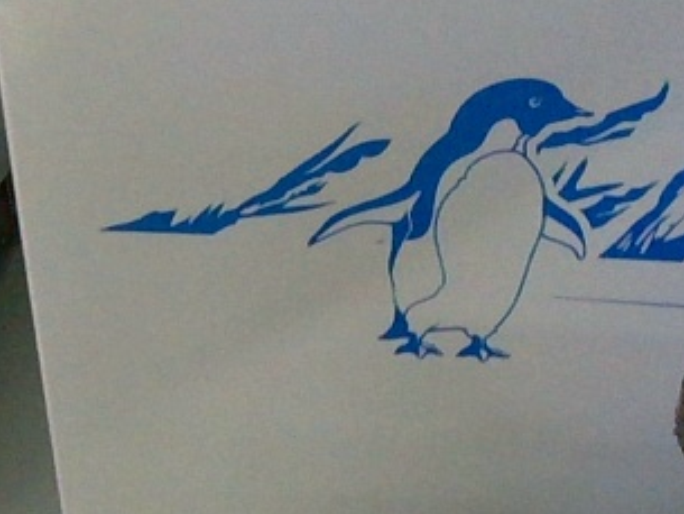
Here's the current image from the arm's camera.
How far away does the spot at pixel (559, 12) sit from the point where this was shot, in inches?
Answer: The spot at pixel (559, 12) lies at roughly 11.4 inches from the camera.
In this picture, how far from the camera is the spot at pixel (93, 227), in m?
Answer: From the viewpoint of this photo, the spot at pixel (93, 227) is 0.346 meters away.
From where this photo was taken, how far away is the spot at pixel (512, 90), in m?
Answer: The depth of the spot at pixel (512, 90) is 0.309 meters.
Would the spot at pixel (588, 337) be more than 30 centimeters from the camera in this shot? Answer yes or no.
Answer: yes
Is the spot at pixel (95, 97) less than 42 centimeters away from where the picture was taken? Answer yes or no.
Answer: yes
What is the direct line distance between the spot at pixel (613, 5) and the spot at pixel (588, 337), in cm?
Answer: Straight-line distance, the spot at pixel (613, 5) to the spot at pixel (588, 337): 13.9 centimeters.
